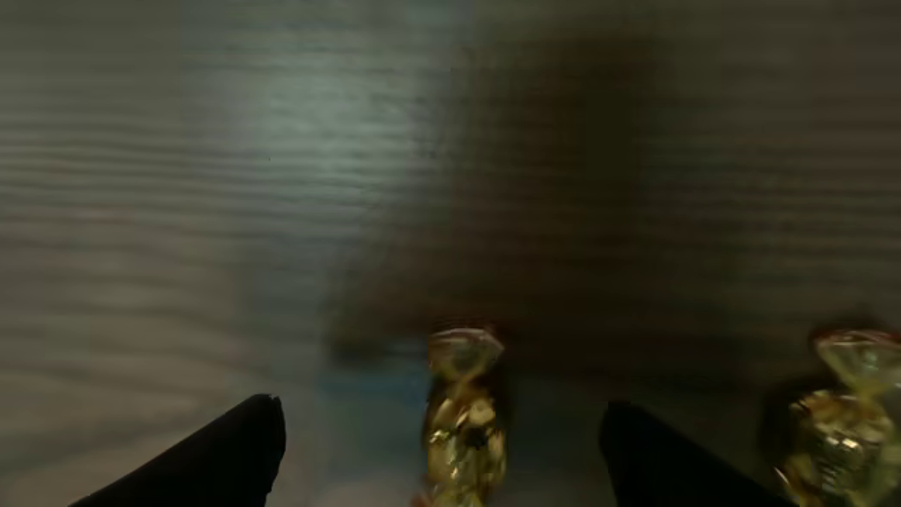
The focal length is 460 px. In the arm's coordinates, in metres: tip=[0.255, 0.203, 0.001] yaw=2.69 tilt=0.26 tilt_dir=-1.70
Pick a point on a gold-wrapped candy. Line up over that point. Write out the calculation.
Gold-wrapped candy: at (465, 420)
Going straight down, the gripper lands at: (455, 368)
Gap right in the image: about 0.003 m
Gap up in the image: about -0.012 m
Image right, in the arm's axes = (cos(yaw), sin(yaw)) = (cos(2.69), sin(2.69)) = (-0.900, 0.436)
Image up, in the arm's axes = (-sin(yaw), cos(yaw)) = (-0.436, -0.900)
Move = gap right * image right + gap up * image up = 0.003 * (-0.900, 0.436) + (-0.012) * (-0.436, -0.900) = (0.003, 0.012) m
Goal = tip + move = (0.255, 0.203) + (0.003, 0.012) = (0.258, 0.215) m
Distance to move = sqrt(0.003^2 + 0.012^2) = 0.012 m
Lined up to begin with (within 0.02 m)? 0.012 < 0.02, so yes
